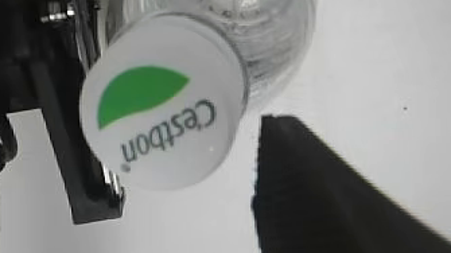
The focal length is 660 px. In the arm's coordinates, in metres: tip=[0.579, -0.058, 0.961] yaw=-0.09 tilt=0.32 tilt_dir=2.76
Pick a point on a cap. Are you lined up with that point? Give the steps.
Cap: pixel (163, 105)
Where the gripper would land: (127, 168)
Offset right in the picture ≈ 0.007 m
Offset up in the picture ≈ 0.013 m
Picture right, in the arm's axes = (cos(yaw), sin(yaw)) = (cos(-0.09), sin(-0.09)) = (0.996, -0.090)
Picture up, in the arm's axes = (-sin(yaw), cos(yaw)) = (0.090, 0.996)
Move = offset right × picture right + offset up × picture up = 0.007 × (0.996, -0.090) + 0.013 × (0.090, 0.996) = (0.008, 0.012) m
Goal = tip + move = (0.579, -0.058) + (0.008, 0.012) = (0.587, -0.046) m
Length of the move = √(0.008² + 0.012²) = 0.014 m
Lined up (within 0.02 m)? 0.014 < 0.02, so yes
